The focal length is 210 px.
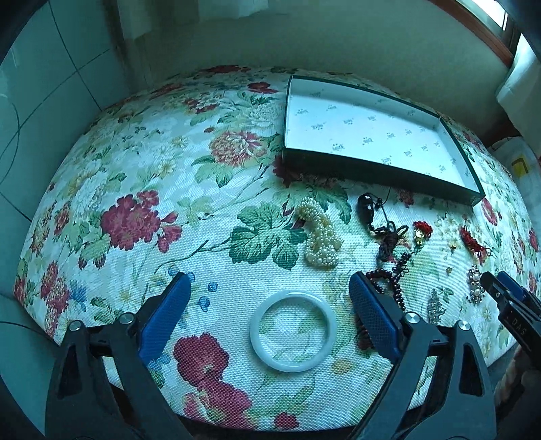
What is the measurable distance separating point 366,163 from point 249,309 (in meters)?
0.182

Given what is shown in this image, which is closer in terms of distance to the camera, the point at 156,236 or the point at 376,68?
the point at 156,236

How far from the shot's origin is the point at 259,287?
0.168 m

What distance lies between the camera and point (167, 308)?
0.279ft

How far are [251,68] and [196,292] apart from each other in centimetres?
52.6

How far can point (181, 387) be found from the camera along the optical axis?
12.0 centimetres

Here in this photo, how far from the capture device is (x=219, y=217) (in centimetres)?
20.0

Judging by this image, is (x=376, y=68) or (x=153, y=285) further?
(x=376, y=68)

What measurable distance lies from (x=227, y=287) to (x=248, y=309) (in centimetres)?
2.5

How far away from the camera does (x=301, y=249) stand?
18.7cm

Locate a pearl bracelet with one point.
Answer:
[320,234]

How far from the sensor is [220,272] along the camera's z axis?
17.3cm

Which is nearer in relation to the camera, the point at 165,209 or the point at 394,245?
the point at 394,245

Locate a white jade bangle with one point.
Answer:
(292, 331)

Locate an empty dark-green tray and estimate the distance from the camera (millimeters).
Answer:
[372,176], 216 millimeters

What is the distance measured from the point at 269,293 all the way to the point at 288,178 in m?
0.124

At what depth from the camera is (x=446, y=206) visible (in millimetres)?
218

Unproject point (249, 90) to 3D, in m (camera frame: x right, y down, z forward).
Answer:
(-0.038, -0.235, 0.331)

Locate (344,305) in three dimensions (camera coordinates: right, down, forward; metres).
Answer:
(0.064, 0.075, 0.161)

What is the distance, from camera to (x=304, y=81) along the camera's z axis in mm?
307
